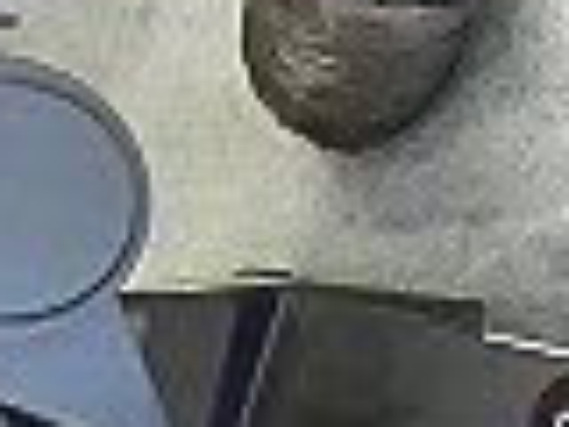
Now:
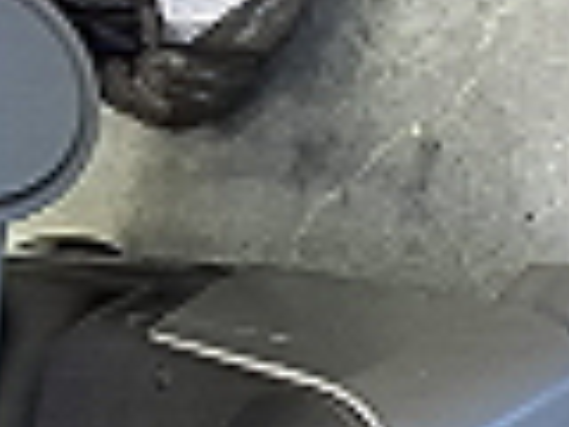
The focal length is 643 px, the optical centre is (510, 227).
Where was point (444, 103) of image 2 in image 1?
out of view
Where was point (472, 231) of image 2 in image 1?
out of view
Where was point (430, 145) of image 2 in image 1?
out of view
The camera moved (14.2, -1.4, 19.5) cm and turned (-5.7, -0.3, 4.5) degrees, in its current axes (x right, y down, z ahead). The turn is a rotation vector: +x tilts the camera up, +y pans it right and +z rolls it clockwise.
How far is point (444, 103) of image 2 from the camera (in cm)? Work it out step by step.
Match in image 1: out of view, so can't triangulate
Depth by eye: about 51.5 cm
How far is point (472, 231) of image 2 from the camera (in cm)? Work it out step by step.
Match in image 1: out of view, so can't triangulate
Depth by eye: about 50.4 cm
